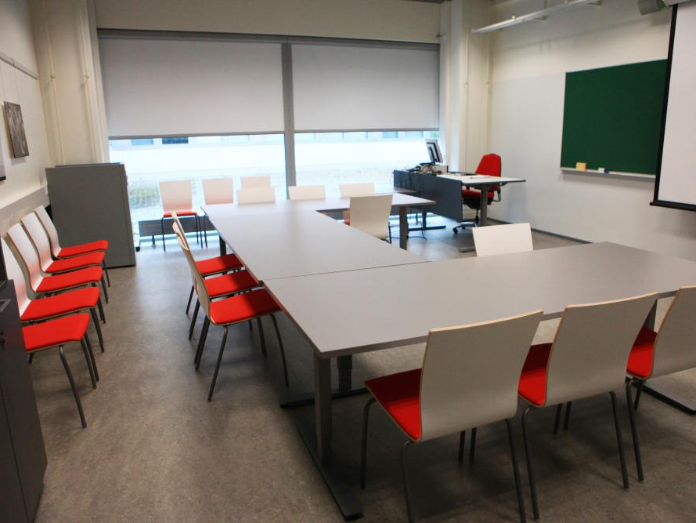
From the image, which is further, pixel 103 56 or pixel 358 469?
pixel 103 56

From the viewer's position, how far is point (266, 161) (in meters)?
7.90

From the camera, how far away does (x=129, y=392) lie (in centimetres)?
318

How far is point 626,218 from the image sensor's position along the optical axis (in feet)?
20.1

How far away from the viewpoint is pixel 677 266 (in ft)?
9.17

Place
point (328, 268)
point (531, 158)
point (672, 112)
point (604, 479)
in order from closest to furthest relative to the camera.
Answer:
point (604, 479)
point (328, 268)
point (672, 112)
point (531, 158)

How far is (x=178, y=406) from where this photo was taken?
3007 millimetres

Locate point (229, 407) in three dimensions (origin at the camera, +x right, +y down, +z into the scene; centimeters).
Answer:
(-65, 80, 298)

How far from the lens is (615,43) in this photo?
5960 millimetres

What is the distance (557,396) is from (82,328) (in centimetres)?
237

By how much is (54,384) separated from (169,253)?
3.56m

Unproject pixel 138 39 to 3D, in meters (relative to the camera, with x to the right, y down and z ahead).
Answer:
(-2.64, -2.80, 6.88)

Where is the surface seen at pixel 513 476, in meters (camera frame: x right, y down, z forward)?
(0.72, 0.93, 2.31)

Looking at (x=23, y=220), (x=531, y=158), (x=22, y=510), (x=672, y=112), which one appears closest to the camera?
(x=22, y=510)

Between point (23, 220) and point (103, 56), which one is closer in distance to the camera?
point (23, 220)

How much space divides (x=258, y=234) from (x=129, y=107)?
13.7 ft

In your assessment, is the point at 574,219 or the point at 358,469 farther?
the point at 574,219

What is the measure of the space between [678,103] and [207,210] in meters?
4.60

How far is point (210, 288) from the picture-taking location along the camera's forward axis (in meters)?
3.59

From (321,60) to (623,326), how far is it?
6.65 metres

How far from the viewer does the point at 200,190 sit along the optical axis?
309 inches

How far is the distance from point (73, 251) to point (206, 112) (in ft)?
10.4

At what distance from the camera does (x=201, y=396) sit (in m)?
3.12
